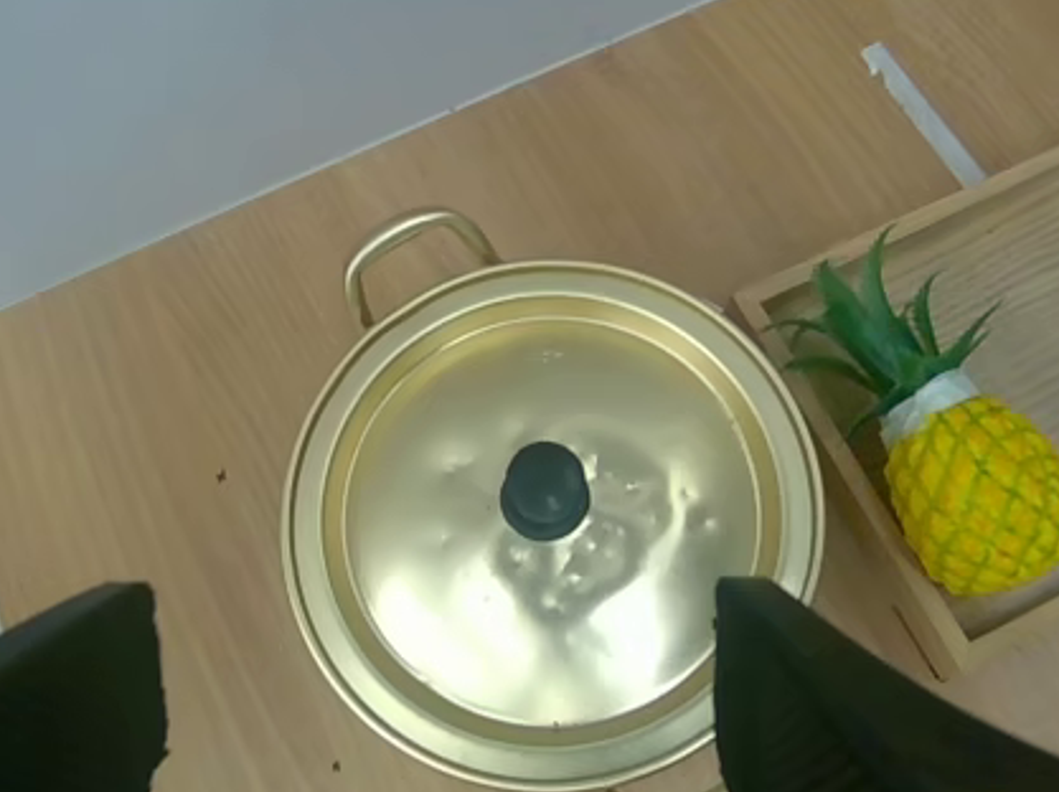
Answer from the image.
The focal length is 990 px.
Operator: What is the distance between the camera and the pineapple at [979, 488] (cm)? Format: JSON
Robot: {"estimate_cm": 31.6}
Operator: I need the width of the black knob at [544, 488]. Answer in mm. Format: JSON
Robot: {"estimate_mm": 26}
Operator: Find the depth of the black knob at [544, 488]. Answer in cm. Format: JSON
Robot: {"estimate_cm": 28.9}
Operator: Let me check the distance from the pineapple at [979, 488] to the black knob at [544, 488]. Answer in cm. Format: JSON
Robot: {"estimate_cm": 14.2}
